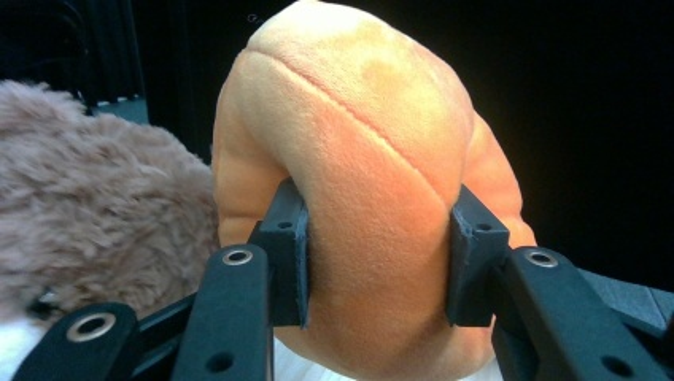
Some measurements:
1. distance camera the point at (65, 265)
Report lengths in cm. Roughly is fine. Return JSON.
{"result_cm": 12}
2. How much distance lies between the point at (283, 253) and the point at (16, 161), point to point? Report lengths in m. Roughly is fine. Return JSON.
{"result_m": 0.11}
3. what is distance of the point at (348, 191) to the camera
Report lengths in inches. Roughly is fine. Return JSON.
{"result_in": 3}
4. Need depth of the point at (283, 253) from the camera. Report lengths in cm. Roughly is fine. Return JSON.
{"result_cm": 8}
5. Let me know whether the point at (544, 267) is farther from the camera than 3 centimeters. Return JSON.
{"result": true}
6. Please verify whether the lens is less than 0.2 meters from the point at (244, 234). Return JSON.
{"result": true}
